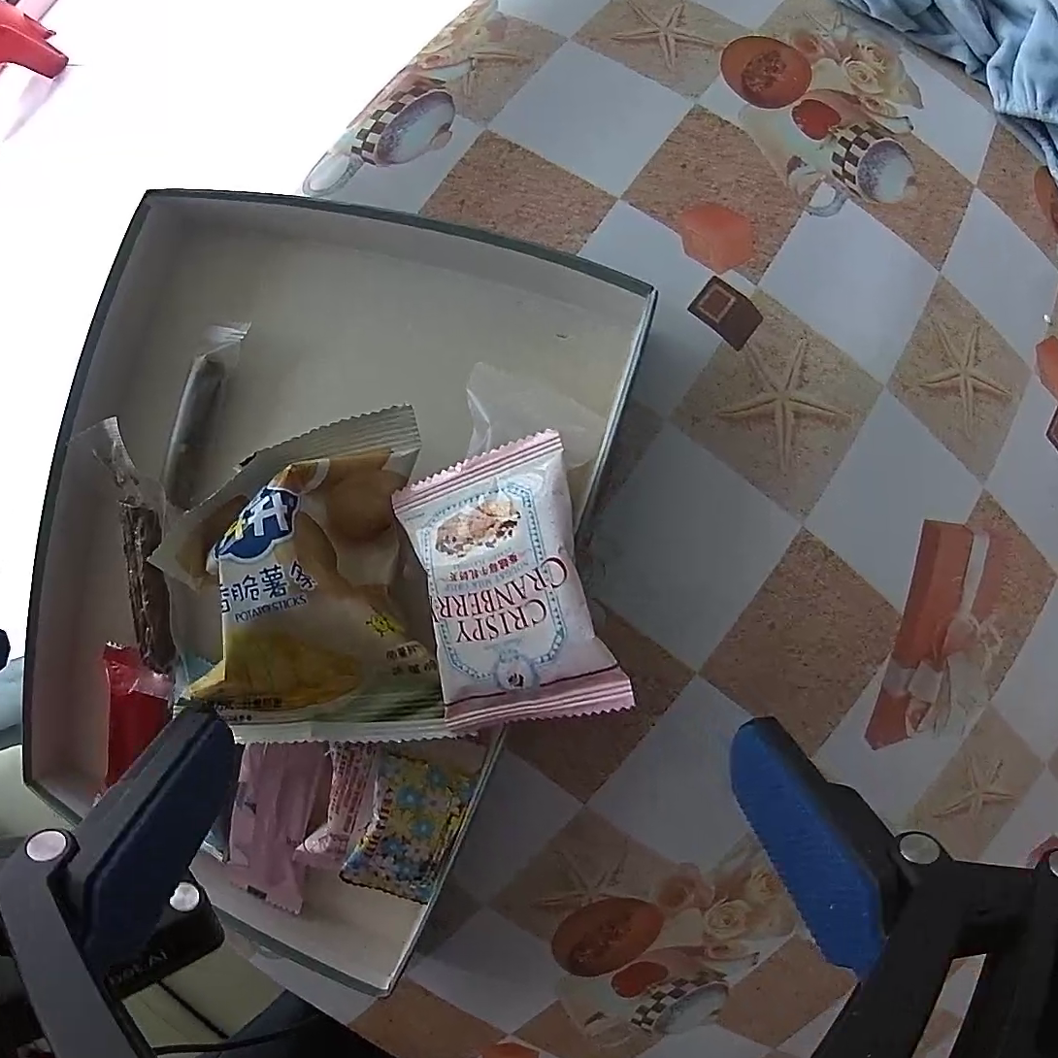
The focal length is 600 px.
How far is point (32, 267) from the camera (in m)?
0.263
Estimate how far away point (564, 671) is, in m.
0.160
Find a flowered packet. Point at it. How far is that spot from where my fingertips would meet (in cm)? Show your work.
Where the fingertips would meet: at (484, 709), depth ≈ 12.9 cm
Flowered packet: at (487, 525), depth ≈ 17.2 cm
Forward = object depth − fingertip depth = 17.2 − 12.9 = 4.3 cm
Right of the fingertips ≈ 0.1 cm
Down from the fingertips ≈ -4.2 cm
Distance = √(forward² + right² + down²) = √(4.3² + 0.1² + (-4.2)²) = 6.0 cm
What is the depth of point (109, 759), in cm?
22.8
